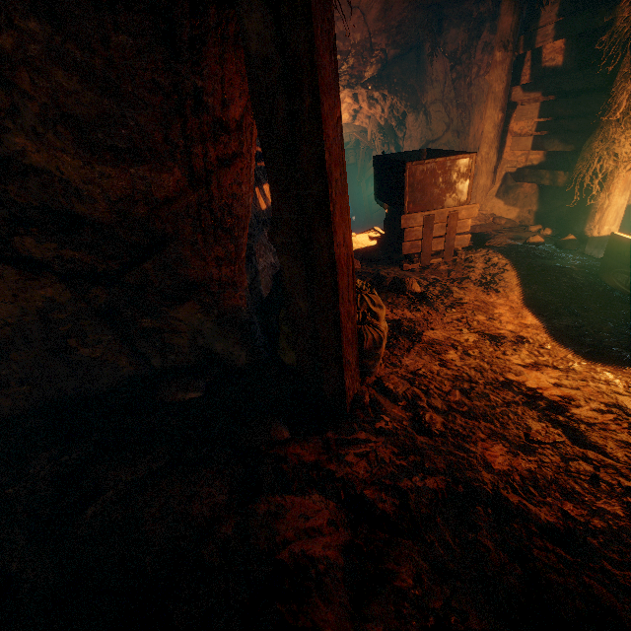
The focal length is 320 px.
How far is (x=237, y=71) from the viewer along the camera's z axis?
211cm

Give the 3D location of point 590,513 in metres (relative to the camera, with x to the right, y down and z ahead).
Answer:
(1.47, 1.06, 1.69)

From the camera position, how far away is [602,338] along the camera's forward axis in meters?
3.07

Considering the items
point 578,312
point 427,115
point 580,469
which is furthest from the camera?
point 427,115

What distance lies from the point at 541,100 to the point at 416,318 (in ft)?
16.5

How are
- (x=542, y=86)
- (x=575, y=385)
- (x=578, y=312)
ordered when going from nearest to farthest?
(x=575, y=385)
(x=578, y=312)
(x=542, y=86)

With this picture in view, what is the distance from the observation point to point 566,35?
4.70 metres

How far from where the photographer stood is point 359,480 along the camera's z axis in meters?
2.10

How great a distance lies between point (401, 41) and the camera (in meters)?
7.76

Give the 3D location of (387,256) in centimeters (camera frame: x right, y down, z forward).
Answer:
(132, -107, 574)

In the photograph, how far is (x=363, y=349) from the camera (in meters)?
2.60

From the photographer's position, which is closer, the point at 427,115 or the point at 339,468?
the point at 339,468

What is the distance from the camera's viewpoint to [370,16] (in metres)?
6.71

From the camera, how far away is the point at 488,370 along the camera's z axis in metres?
2.81

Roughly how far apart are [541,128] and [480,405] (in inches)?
216

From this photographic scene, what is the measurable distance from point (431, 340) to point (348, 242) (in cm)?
190

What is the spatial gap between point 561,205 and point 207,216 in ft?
20.5

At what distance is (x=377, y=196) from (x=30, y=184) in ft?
16.1

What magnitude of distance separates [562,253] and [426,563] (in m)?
4.92

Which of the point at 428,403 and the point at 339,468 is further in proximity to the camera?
the point at 428,403

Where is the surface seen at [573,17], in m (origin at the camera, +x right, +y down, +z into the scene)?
(3.72, -4.30, 4.55)

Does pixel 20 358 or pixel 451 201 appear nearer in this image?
pixel 20 358

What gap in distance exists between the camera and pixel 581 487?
5.93ft
